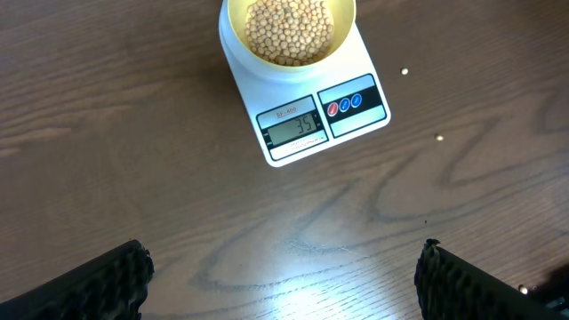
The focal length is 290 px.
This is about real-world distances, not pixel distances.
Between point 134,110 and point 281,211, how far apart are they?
20.5 cm

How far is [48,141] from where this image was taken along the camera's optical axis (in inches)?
12.79

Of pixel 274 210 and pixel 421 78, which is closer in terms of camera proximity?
pixel 274 210

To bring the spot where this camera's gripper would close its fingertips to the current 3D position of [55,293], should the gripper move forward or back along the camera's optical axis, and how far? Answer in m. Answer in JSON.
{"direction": "back", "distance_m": 0.034}

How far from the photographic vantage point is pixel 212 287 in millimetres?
318

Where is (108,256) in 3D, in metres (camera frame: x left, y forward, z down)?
(0.050, 0.079, 0.027)

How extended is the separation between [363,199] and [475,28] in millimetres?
260

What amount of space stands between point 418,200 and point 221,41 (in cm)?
28.8

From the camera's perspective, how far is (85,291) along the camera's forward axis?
0.226 ft

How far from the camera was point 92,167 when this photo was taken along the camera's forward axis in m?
0.324

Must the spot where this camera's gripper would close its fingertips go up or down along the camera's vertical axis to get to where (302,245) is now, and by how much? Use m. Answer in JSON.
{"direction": "down", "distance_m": 0.063}

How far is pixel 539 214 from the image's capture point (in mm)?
341

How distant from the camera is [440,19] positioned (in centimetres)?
35.8

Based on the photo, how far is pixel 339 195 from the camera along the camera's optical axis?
333mm

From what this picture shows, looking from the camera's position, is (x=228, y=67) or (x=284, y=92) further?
(x=228, y=67)

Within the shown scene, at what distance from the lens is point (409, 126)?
34.3 centimetres

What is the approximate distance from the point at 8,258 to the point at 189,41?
0.313 meters

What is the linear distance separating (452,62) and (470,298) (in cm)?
35.7

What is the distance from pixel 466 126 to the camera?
13.64 inches

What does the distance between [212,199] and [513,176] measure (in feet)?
1.175

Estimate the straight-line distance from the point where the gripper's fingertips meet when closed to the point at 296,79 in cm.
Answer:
23.1

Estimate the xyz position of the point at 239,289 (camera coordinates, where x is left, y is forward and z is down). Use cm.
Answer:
(5.2, 31.9, 14.3)

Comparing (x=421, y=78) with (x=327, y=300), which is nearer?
(x=327, y=300)

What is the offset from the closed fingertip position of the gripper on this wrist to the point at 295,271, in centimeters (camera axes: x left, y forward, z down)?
(-1.1, 22.8, 9.1)

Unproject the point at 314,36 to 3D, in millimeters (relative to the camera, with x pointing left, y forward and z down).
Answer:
(-29, 299, -129)
